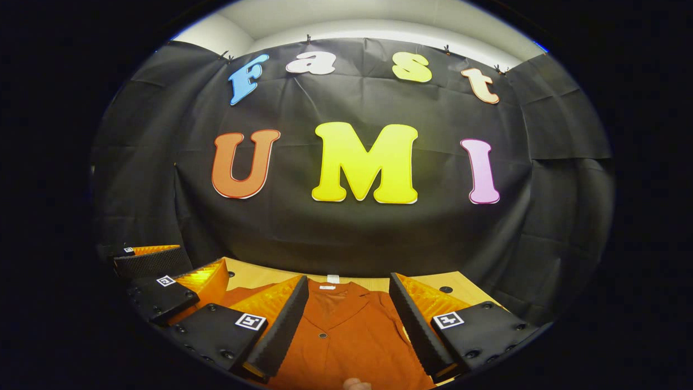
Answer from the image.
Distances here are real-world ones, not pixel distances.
Straight-line distance, pixel (202, 240) to pixel (467, 146): fifty-three inches.
The distance from pixel (305, 240) to pixel (334, 167) is thirteen inches.
The distance separating pixel (214, 195) and pixel (428, 221) is roughly thirty-five inches.
Relative to the camera, pixel (467, 146) sits at a depth of twenty-four inches.
Pixel (202, 240) is at a depth of twenty-seven inches.
From the viewpoint of this photo, pixel (428, 221) is twenty-four inches away.
The distance from the camera to pixel (334, 167) comes out to twenty-four inches.
